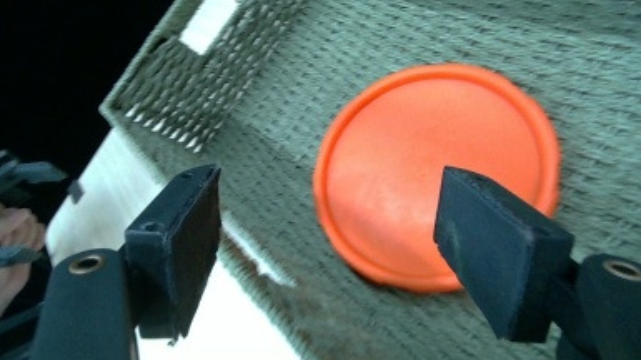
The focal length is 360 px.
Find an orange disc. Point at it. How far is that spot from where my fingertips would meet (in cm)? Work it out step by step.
Where the fingertips would meet: pixel (321, 182), depth ≈ 11.2 cm
Orange disc: pixel (443, 115), depth ≈ 23.6 cm
Forward = object depth − fingertip depth = 23.6 − 11.2 = 12.4 cm
Right of the fingertips ≈ 9.0 cm
Down from the fingertips ≈ -3.6 cm
Total distance = √(forward² + right² + down²) = √(12.4² + 9.0² + (-3.6)²) = 15.7 cm
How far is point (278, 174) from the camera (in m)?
0.319
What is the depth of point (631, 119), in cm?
19.4
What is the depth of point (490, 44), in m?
0.252
